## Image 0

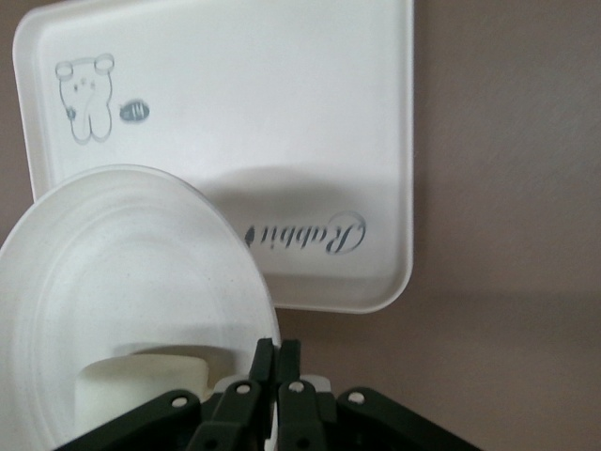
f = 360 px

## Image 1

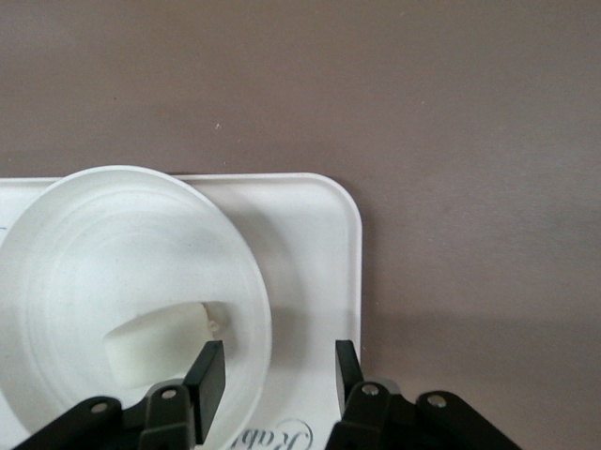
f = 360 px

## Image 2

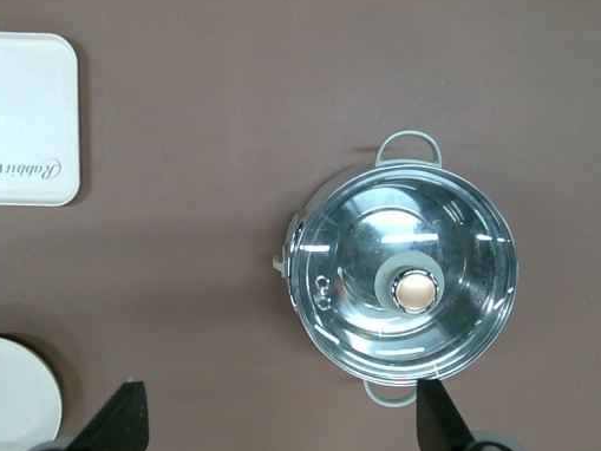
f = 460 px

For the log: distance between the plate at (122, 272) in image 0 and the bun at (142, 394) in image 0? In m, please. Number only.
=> 0.063
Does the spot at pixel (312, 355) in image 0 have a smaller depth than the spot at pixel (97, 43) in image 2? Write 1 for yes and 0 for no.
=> 1
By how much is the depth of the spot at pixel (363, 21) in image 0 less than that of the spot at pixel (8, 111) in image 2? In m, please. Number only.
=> 0.386
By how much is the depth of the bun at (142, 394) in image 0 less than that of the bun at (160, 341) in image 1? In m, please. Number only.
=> 0.035
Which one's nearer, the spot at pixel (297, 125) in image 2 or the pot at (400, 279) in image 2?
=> pot at (400, 279) in image 2
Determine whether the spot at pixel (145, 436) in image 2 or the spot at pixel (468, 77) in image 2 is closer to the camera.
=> spot at pixel (145, 436) in image 2
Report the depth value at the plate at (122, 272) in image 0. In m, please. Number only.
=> 0.197
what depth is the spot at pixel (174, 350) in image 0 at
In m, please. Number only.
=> 0.187
